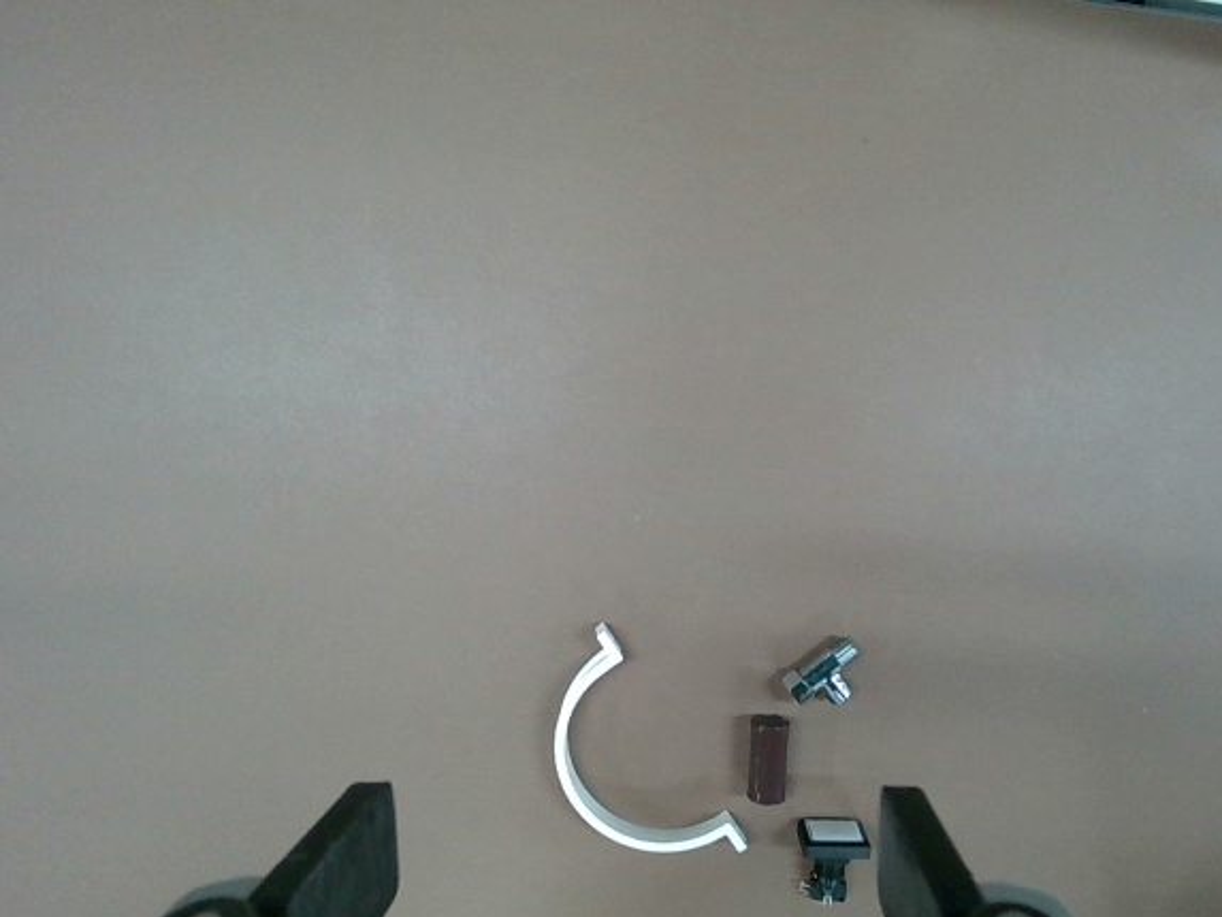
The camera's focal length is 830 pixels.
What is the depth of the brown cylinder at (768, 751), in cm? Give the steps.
Physical size ≈ 6.6 cm
Edge pixels: (765, 804), (771, 715)
Apparent size = sqrt((771 - 765)^2 + (804 - 715)^2) = 89 px
Distance from the camera = focal length * physical size / apparent size = 830 * 6.6 / 89 = 61.6 cm
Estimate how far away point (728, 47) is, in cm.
58.4
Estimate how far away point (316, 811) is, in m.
0.619
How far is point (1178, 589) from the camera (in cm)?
63.9
